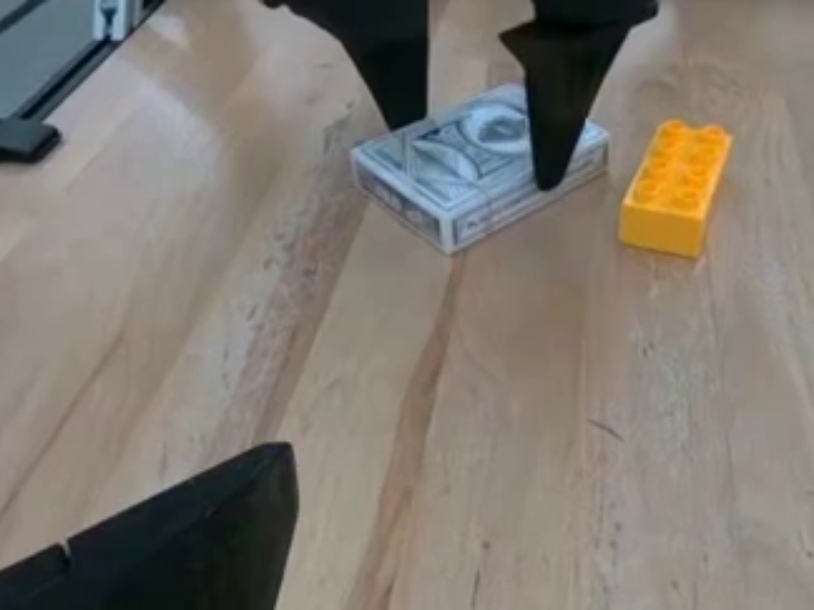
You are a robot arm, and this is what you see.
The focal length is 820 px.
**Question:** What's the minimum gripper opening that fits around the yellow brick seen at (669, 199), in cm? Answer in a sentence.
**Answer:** The estimated width of the yellow brick seen at (669, 199) is 3.2 centimeters.

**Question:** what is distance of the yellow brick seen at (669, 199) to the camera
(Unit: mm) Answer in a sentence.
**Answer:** The yellow brick seen at (669, 199) lies at roughly 312 millimeters from the camera.

